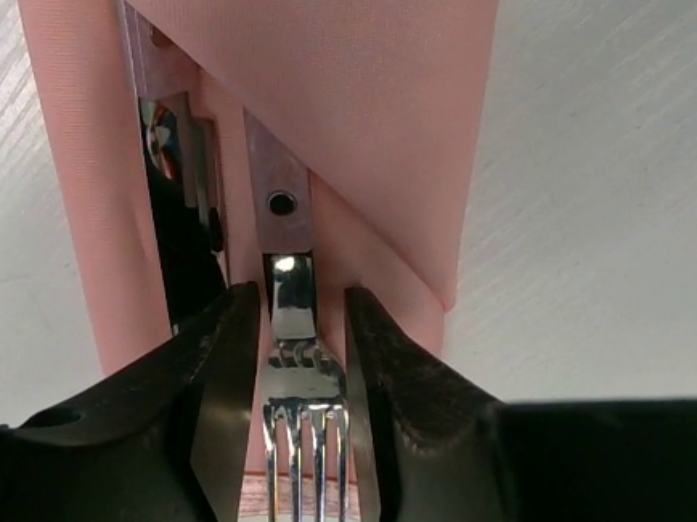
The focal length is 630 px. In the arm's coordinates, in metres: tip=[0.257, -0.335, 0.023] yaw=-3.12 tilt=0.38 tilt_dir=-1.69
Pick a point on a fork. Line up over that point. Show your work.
Fork: at (304, 378)
Where the gripper would land: (299, 295)
Offset right in the picture ~ 0.000 m
Offset up in the picture ~ -0.026 m
Picture right, in the arm's axes = (cos(yaw), sin(yaw)) = (cos(-3.12), sin(-3.12)) = (-1.000, -0.022)
Picture up, in the arm's axes = (-sin(yaw), cos(yaw)) = (0.022, -1.000)
Move = offset right * picture right + offset up * picture up = 0.000 * (-1.000, -0.022) + (-0.026) * (0.022, -1.000) = (-0.001, 0.026) m
New position = tip + move = (0.257, -0.335) + (-0.001, 0.026) = (0.256, -0.309) m
Distance to move = sqrt((-0.001)**2 + 0.026**2) = 0.026 m
Lined up to begin with (within 0.02 m)? 0.026 >= 0.02, so no
